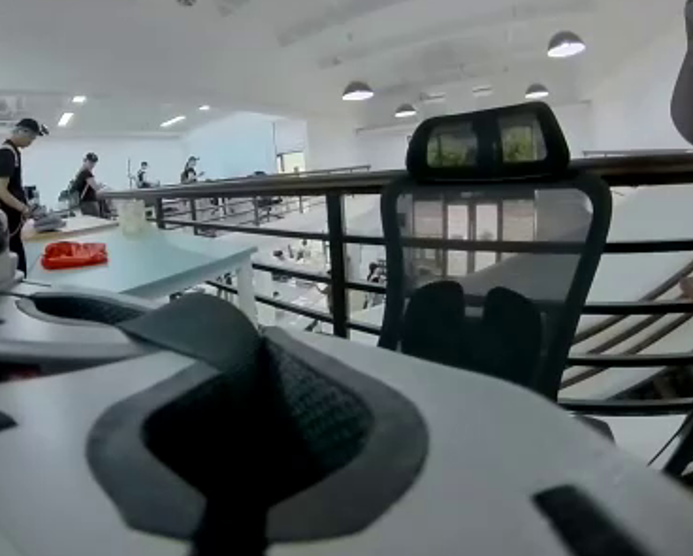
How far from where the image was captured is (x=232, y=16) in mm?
2658

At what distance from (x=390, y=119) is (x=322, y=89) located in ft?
5.473

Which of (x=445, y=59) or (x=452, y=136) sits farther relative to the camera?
(x=445, y=59)

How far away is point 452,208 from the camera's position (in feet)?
2.242

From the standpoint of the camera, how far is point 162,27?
6.917ft

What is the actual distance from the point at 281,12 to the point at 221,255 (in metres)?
4.110

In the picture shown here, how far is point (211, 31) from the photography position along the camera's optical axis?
8.607 feet

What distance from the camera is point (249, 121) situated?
15.353 ft

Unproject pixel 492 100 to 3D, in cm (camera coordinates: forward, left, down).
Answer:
(472.1, -300.8, -311.5)

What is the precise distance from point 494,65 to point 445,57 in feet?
3.095

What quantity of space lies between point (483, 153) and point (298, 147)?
207.91 inches

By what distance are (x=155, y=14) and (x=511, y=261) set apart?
422.6cm

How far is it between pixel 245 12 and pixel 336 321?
432.7cm

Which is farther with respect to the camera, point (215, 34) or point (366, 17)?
point (366, 17)

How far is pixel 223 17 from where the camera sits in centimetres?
259.1

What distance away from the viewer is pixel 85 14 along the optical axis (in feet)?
4.286

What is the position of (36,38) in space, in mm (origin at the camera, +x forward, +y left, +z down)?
(1065, 3137, -2303)

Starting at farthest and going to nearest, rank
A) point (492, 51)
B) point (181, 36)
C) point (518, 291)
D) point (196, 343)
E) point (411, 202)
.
1. point (492, 51)
2. point (181, 36)
3. point (411, 202)
4. point (518, 291)
5. point (196, 343)

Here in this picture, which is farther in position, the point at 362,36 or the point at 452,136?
the point at 362,36

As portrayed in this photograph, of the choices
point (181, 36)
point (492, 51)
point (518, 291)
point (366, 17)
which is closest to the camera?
point (518, 291)

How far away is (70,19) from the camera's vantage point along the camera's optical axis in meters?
1.221

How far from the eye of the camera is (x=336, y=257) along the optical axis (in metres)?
1.075

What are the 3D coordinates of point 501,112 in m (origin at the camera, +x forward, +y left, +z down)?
(0.562, -0.373, -0.341)
